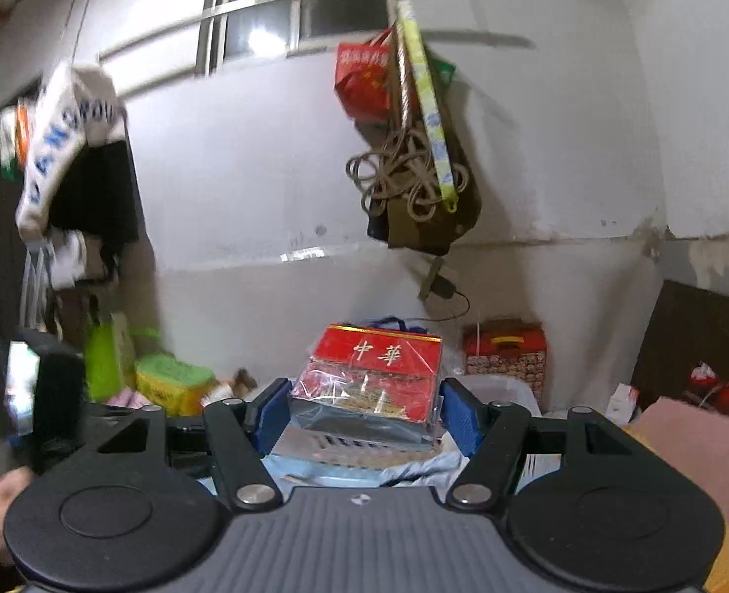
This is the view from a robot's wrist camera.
Prompt: How far away from the viewer does the red cigarette box at <376, 359> sit (cm)?
Response: 13.5 cm

Prompt: How far apart are the red cigarette box at <376, 359> and the surface at <114, 47> in real space, point to point (cm)?
Response: 164.2 cm

Prompt: distance camera the surface at <420, 238>
I need it in cm.
Response: 86.2 cm

Prompt: What's the depth of the surface at <268, 160> in this frame (cm)?
Response: 108.0 cm

Prompt: What's the depth to the surface at <114, 47> (cm)?
Response: 95.2 cm

